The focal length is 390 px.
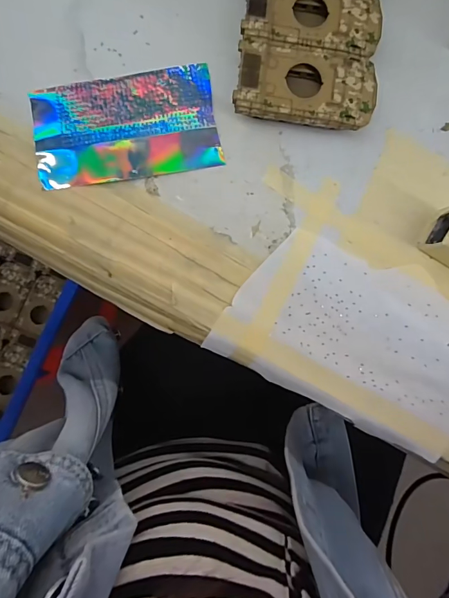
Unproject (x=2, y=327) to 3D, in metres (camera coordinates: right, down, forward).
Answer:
(-0.291, 0.033, 0.540)

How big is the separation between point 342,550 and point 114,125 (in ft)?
1.05

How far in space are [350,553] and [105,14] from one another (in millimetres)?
401

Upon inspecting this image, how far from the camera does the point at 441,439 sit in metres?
0.28

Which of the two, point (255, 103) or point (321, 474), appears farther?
point (321, 474)

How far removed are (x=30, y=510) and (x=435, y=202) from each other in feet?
1.00

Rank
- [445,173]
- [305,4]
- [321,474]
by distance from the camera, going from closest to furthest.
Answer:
[305,4]
[445,173]
[321,474]

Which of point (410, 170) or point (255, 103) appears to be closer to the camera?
point (255, 103)

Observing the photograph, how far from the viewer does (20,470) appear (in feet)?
0.69

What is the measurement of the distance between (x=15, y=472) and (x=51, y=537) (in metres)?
0.04

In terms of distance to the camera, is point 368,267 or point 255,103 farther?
point 368,267

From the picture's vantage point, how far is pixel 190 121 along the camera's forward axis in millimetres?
267

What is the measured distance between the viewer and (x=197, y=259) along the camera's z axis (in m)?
0.26

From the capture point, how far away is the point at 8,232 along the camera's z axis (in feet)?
0.89

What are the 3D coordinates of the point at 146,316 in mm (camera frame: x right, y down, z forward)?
(-53, 10, 277)

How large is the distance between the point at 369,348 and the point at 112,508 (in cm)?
18.5

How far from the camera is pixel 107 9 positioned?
0.26m

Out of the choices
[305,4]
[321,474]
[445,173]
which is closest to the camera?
[305,4]

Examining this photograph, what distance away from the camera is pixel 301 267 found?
27.0 cm

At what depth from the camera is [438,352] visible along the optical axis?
0.898ft

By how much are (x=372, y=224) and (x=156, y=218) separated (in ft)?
0.51

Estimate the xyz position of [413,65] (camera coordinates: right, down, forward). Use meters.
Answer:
(0.146, -0.181, 0.268)

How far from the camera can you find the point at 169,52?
0.27 m
